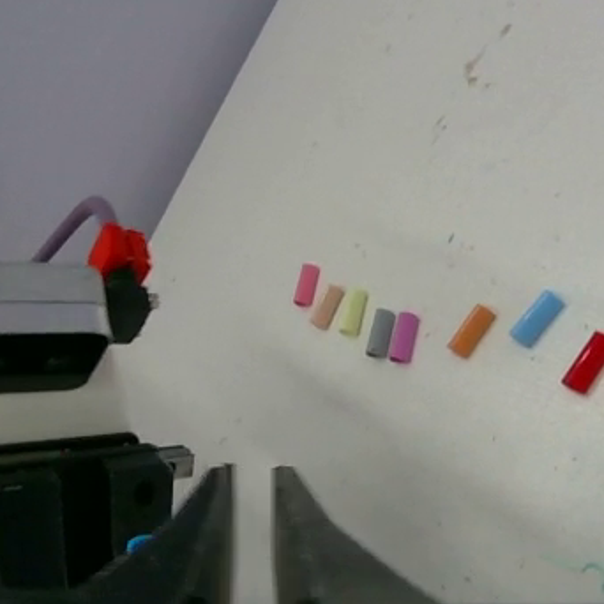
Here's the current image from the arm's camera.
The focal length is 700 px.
How far is the fingertip position from the small grey tube? Use centimetres. Number only.

30.6

